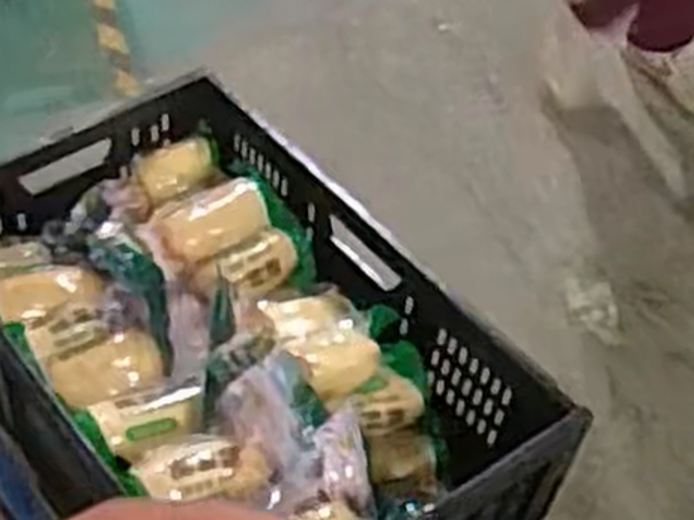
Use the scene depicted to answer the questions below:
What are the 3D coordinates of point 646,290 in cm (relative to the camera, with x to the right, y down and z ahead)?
(46.8, 5.0, 182.4)

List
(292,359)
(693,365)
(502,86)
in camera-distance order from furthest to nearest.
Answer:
1. (502,86)
2. (693,365)
3. (292,359)

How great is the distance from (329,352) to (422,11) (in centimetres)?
124.6

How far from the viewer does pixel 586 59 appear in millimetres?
2045

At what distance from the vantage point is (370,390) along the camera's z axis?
1.073m

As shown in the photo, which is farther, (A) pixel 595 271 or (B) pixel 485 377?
(A) pixel 595 271

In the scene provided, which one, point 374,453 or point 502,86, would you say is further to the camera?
point 502,86

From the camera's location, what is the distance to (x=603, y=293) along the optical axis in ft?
5.946

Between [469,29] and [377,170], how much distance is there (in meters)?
0.359

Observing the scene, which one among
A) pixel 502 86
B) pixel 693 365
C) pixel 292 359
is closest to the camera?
pixel 292 359

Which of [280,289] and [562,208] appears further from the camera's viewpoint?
[562,208]

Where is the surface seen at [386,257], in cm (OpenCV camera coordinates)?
(4.0, -0.2, 115.1)

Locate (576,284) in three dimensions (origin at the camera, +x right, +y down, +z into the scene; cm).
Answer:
(35.9, 4.0, 181.9)

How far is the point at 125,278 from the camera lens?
43.06 inches

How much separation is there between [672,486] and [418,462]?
25.24 inches

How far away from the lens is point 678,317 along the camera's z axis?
1797 mm

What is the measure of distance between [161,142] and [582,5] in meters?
1.031

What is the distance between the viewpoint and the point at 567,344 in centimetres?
175.5

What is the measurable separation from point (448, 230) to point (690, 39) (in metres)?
0.579

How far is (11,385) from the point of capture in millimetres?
1070

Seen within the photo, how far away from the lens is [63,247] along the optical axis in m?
1.197

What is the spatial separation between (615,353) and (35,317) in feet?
3.190

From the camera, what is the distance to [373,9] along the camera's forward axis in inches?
87.44
